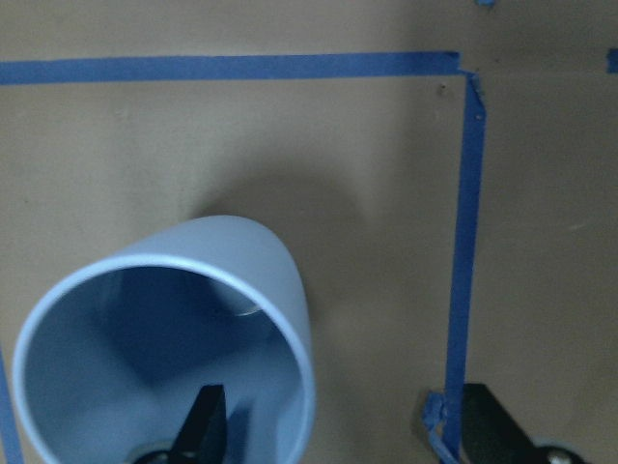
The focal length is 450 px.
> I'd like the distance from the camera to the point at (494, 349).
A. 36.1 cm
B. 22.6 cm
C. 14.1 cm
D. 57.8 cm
B.
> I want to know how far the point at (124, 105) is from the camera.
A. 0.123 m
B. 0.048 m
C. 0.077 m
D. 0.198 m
D.
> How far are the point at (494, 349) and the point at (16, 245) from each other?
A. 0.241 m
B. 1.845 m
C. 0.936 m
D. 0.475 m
A.
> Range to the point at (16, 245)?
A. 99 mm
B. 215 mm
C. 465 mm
B.
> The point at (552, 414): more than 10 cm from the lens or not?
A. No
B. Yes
B.
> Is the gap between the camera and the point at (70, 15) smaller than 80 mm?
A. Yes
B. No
B.
